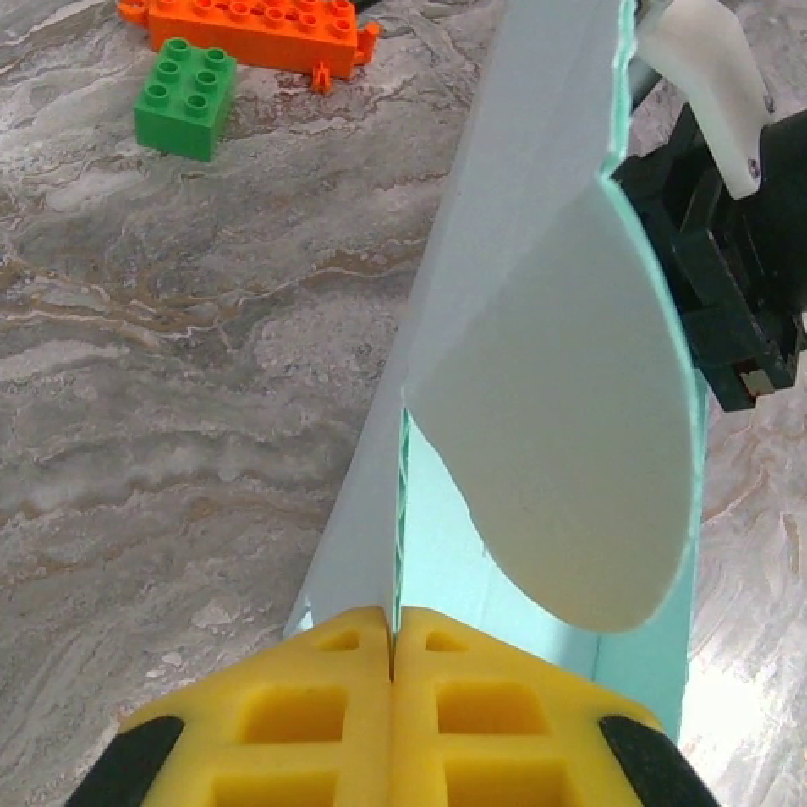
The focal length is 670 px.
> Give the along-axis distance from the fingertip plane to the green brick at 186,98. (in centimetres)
Estimated 22.6 cm.
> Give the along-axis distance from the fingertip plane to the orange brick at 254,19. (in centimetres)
Estimated 28.7 cm.
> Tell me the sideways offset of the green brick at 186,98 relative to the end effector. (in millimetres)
Roughly 82 mm left.
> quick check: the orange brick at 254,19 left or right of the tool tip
left
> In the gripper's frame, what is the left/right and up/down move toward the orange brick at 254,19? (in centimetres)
The gripper should go 6.3 cm left and 10.1 cm up.
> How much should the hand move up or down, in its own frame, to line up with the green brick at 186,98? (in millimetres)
The up/down move of the end effector in its own frame that lines it up with the green brick at 186,98 is 67 mm up.
